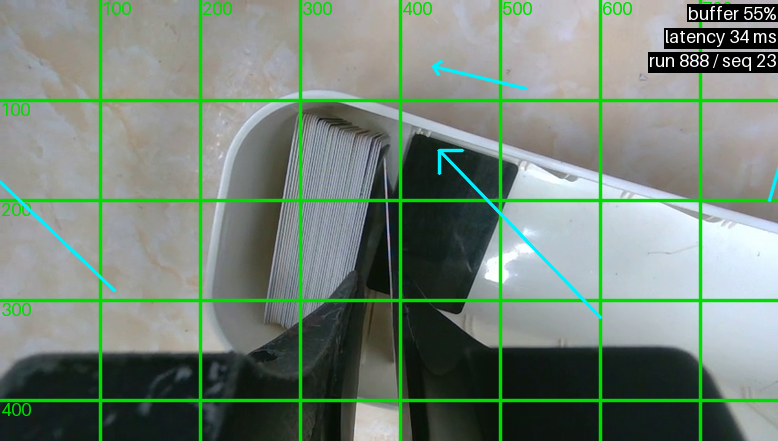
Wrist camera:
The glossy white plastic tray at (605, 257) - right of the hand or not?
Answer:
yes
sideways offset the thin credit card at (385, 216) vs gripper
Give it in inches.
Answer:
0.1 inches to the right
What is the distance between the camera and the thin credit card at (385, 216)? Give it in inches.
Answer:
6.8 inches
